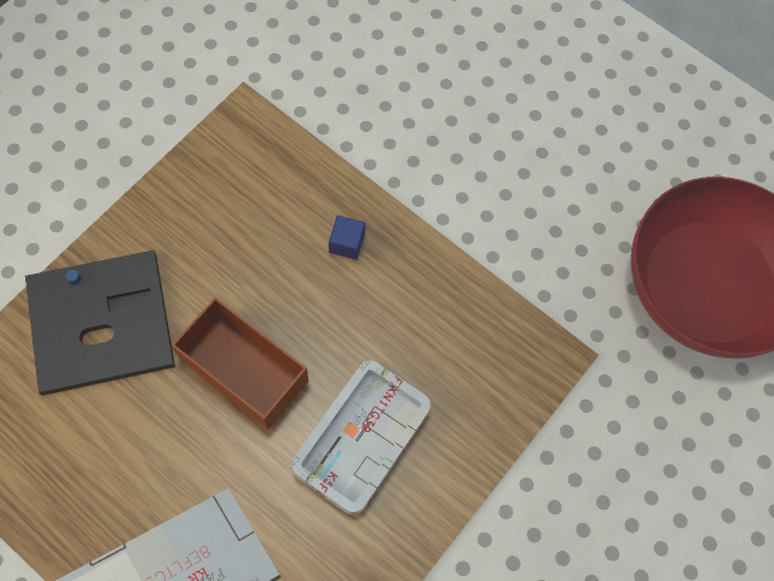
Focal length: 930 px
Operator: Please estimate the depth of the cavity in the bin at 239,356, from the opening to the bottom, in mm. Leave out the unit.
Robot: 38
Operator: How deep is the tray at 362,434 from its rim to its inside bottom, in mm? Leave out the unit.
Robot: 11
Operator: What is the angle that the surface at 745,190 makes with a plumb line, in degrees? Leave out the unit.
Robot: 9
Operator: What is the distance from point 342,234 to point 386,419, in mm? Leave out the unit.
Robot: 156
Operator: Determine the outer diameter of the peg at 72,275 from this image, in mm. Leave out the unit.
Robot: 10
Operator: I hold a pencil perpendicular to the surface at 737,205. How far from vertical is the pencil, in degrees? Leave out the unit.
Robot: 57
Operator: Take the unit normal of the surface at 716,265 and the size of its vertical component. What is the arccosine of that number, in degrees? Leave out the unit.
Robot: 0
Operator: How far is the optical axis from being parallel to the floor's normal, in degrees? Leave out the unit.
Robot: 21
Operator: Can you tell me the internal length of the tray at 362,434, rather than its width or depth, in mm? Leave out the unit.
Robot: 92
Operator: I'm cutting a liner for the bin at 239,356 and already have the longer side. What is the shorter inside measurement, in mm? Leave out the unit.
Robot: 47
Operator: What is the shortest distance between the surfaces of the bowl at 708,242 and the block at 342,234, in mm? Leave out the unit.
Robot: 218
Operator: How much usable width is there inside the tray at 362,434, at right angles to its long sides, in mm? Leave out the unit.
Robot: 50
